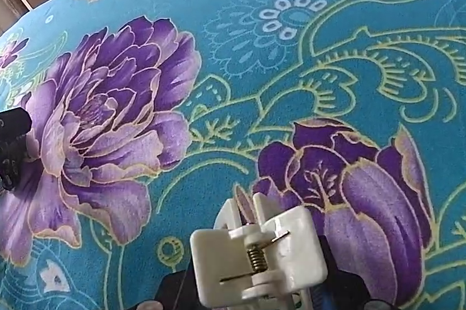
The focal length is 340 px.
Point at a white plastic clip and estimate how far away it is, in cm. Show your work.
Pixel: (261, 269)
Opposite edges: (196, 283), (324, 259)
Apparent span = √((324 - 196)² + (283 - 259)²) = 130 px
Physical span ≈ 3.5 cm
Distance from the camera = focal length · physical span / apparent span = 340 · 3.5 / 130 = 9.2 cm
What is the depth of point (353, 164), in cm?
15.3
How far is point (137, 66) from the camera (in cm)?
23.6
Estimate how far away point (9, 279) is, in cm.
16.3
